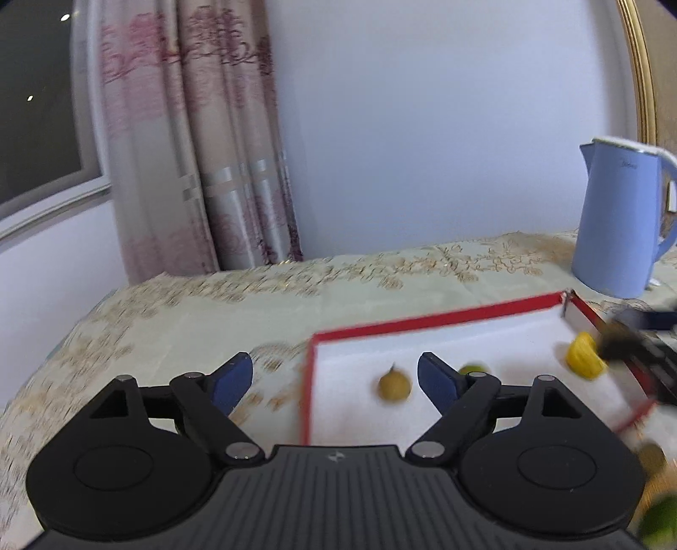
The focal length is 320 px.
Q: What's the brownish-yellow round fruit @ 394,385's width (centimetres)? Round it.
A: Around 3 centimetres, I'd say.
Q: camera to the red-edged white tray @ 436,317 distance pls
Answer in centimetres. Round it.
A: Depth: 33 centimetres.
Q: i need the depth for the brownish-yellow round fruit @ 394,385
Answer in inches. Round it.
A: I'd say 10 inches.
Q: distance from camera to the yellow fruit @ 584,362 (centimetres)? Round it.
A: Close to 23 centimetres.
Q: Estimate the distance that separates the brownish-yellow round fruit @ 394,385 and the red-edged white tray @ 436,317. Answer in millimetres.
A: 101 millimetres or so.
